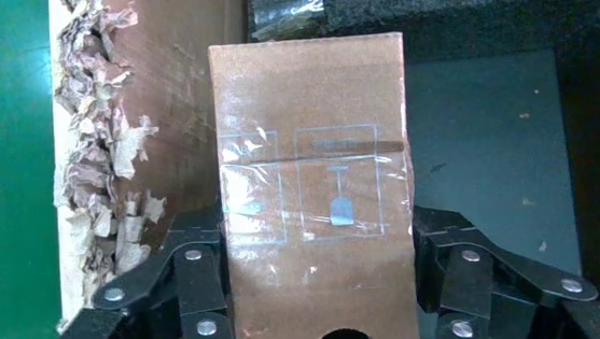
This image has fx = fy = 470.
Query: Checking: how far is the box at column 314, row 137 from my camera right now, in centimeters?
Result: 13.8 cm.
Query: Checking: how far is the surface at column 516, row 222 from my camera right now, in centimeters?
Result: 36.2 cm.
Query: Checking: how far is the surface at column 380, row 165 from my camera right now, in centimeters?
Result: 13.9 cm.
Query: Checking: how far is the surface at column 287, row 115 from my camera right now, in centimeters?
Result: 13.8 cm.
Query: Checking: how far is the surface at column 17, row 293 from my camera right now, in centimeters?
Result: 44.7 cm.
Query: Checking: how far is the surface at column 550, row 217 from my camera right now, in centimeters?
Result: 35.9 cm.
